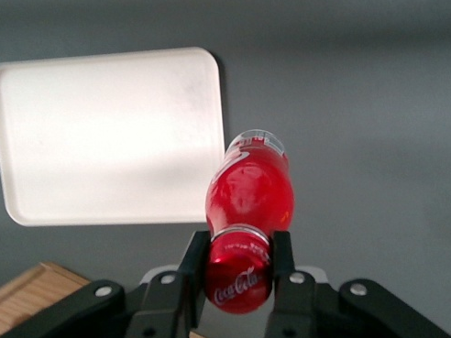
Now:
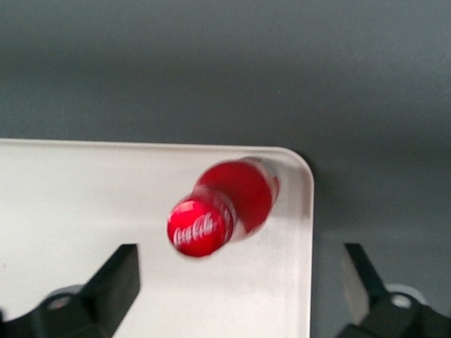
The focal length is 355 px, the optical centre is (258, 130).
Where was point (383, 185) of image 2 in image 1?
[261, 67]
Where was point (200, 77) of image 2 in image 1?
[143, 10]
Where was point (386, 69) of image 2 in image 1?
out of view
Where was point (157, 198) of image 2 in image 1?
[126, 89]
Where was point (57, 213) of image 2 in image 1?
[67, 106]
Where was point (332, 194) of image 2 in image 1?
[231, 76]
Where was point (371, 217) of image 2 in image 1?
[256, 88]
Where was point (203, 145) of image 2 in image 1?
[150, 53]
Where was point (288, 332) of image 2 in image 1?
[212, 162]
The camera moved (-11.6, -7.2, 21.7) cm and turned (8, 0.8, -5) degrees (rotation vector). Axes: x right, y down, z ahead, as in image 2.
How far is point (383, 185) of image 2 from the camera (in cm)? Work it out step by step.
In image 1: (261, 67)
Lens distortion: small
Corrected for the turn = (261, 67) rotated by (-8, -0.8, 5) degrees = (259, 117)
Disparity in x = 259 - 383 = -124 px
Pixels from centre = 259 - 258 = 1 px
Depth = (focal length * move right - pixels from centre * move ahead) / disparity = (355 * (-11.6) - 1 * 21.7) / (-124) = (-4118 - 21.7) / (-124) = -4139.7 / (-124) = 33.4 cm
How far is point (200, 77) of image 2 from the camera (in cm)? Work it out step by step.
In image 1: (143, 10)
Lens distortion: small
Corrected for the turn = (143, 10) rotated by (-8, -0.8, 5) degrees = (150, 53)
Disparity in x = 150 - 200 = -50 px
Pixels from centre = 150 - 258 = -108 px
Depth = (focal length * move right - pixels from centre * move ahead) / disparity = (355 * (-11.6) - (-108) * 21.7) / (-50) = (-4118 - (-2343.6)) / (-50) = -1774.4 / (-50) = 35.5 cm
